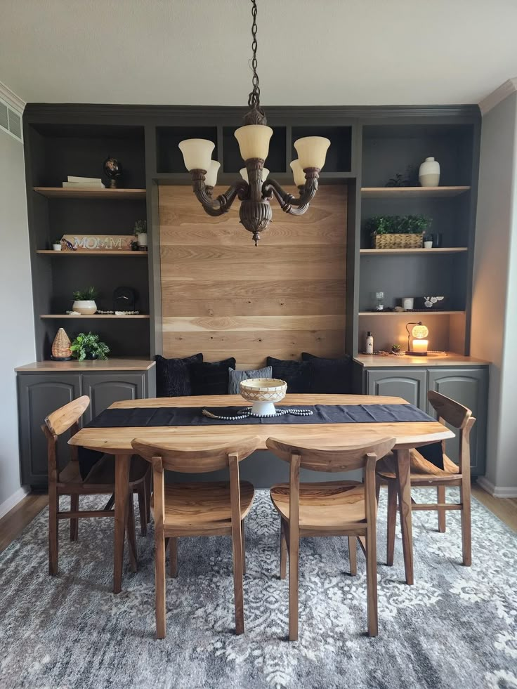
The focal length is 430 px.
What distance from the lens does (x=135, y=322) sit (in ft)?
12.0

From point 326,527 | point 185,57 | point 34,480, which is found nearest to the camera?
point 326,527

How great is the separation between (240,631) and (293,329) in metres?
2.40

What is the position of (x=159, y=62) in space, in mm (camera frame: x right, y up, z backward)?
(-582, 1666, -2520)

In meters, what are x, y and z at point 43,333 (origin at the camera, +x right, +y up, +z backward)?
(-1.69, 0.09, -3.36)

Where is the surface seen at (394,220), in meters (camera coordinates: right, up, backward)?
(1.10, 1.01, -3.45)

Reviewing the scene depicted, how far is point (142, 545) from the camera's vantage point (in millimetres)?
2389

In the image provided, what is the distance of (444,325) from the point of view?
3736mm

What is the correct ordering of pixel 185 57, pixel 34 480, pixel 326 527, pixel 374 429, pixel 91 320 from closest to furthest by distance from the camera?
pixel 326 527 < pixel 374 429 < pixel 185 57 < pixel 34 480 < pixel 91 320

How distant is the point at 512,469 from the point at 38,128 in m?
4.31

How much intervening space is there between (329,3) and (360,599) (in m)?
2.80

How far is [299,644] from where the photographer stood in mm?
1708

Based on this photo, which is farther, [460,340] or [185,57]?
[460,340]

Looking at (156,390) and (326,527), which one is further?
(156,390)

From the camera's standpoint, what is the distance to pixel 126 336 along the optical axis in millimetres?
3641

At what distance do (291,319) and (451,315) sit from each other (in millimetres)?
1376

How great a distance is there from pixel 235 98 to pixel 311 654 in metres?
3.24

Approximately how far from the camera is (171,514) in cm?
181

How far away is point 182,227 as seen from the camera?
3.60 metres

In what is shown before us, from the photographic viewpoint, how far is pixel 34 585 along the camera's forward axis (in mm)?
2076

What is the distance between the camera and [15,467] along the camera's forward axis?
118 inches

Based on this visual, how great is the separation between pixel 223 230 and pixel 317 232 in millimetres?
800

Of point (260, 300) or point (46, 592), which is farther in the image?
point (260, 300)
